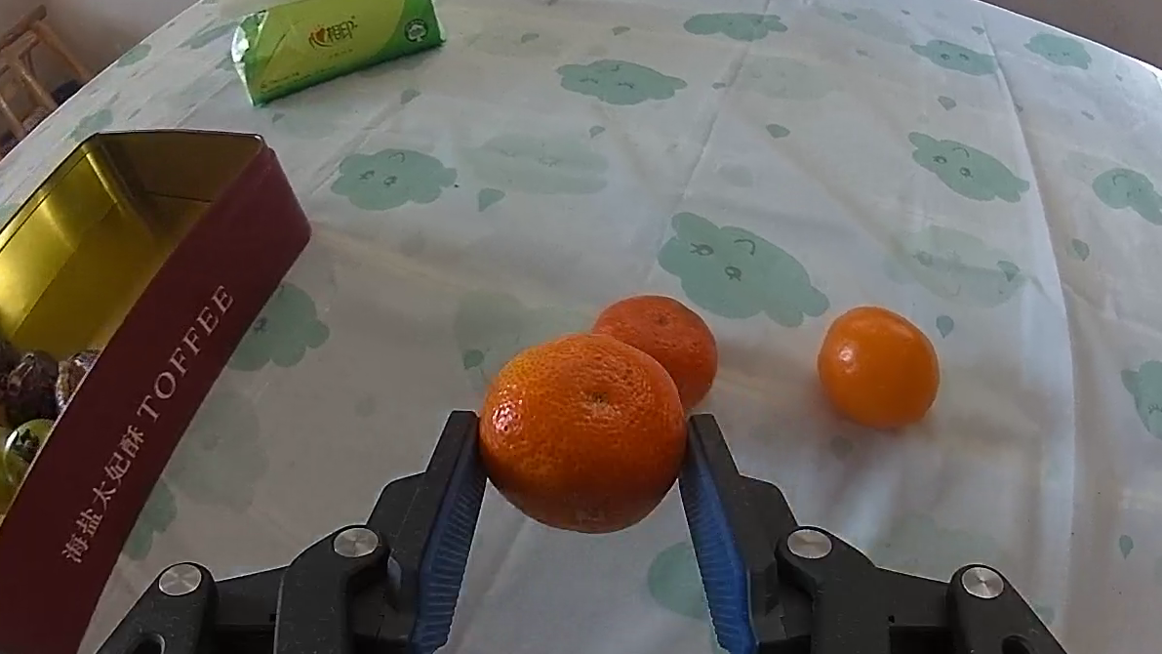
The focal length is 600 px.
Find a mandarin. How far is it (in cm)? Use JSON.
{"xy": [582, 429], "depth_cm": 10.0}
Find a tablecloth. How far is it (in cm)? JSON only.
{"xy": [773, 158], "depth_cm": 26.1}
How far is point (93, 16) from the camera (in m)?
1.492
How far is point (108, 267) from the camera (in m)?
0.255
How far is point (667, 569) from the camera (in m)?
0.149
